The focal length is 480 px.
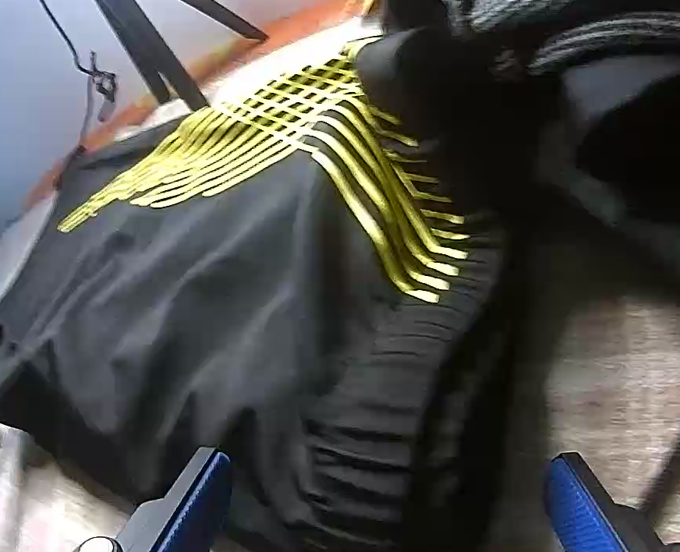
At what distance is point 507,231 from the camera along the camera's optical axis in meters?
0.122

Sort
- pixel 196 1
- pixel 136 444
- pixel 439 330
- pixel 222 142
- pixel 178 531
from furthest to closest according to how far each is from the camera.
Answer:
pixel 196 1, pixel 222 142, pixel 136 444, pixel 439 330, pixel 178 531

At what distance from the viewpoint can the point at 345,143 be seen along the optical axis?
5.31 inches

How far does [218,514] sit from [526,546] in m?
0.069

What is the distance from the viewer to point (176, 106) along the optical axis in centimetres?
35.7

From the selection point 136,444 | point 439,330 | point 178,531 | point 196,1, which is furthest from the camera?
point 196,1

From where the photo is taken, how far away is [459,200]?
0.409 ft

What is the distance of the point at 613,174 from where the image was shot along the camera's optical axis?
9.8 centimetres

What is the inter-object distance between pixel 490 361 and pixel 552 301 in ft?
0.105

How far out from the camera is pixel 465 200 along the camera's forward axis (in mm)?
124

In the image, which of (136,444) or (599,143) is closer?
(599,143)

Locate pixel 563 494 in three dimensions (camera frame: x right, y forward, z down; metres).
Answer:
(0.046, 0.084, 0.045)

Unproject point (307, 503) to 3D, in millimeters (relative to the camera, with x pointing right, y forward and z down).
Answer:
(-8, 96, 49)

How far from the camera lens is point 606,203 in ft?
0.338

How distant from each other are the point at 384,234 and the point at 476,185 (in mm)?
28

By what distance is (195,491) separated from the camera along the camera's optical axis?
8.8 cm

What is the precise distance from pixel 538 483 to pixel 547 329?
0.041 metres

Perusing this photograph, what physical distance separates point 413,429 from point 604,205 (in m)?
0.070

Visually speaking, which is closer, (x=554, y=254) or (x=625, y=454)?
(x=625, y=454)

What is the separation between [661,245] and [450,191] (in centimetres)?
5.6

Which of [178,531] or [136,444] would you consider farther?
[136,444]

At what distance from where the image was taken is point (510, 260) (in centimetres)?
11.8

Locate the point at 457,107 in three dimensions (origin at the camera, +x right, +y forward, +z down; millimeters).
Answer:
(29, 116, -44)
